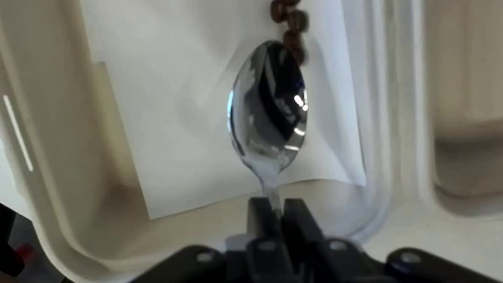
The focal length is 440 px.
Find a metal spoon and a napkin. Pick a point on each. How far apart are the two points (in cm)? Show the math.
Metal spoon: at (269, 96), depth ≈ 17.8 cm
Napkin: at (178, 23), depth ≈ 20.7 cm
Offset in the image plane ≈ 5.5 cm
Depth offset = 20.7 - 17.8 = 2.9 cm
Distance = √(offset in the image plane² + depth offset²) = √(5.5² + 2.9²) = 6.2 cm
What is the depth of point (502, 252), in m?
0.231
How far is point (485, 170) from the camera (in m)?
0.216
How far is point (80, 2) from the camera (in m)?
0.206
